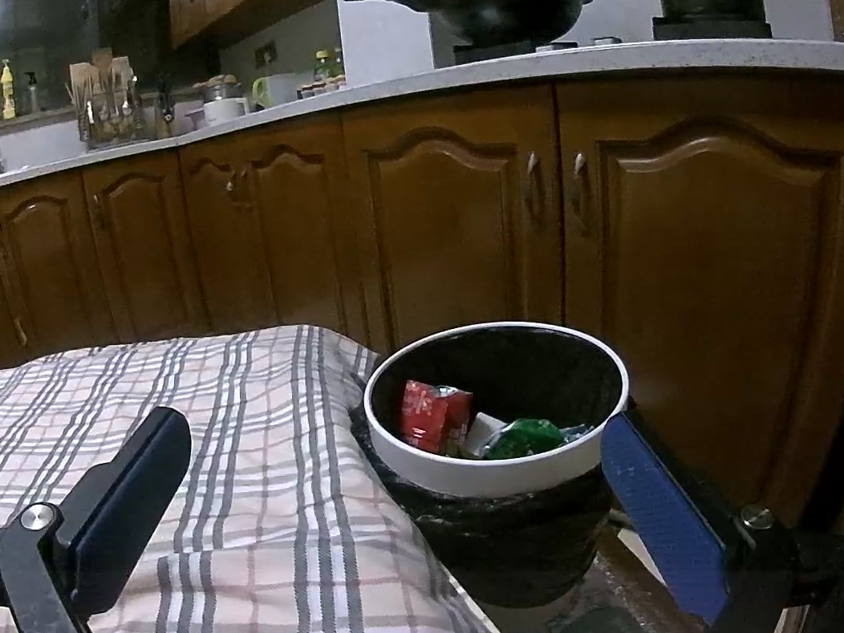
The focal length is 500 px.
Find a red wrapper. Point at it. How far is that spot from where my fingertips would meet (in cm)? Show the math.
Where the fingertips would meet: at (396, 406), depth: about 12.9 cm
Red wrapper: at (432, 414), depth: about 38.8 cm
Ahead = object depth - fingertip depth = 38.8 - 12.9 = 25.9 cm
Right of the fingertips: about 3.1 cm
Down from the fingertips: about 8.0 cm
Straight-line distance = sqrt(ahead^2 + right^2 + down^2) = sqrt(25.9^2 + 3.1^2 + 8.0^2) = 27.3 cm
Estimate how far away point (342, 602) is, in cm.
19.8
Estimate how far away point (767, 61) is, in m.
0.39
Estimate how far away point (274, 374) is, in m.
0.45
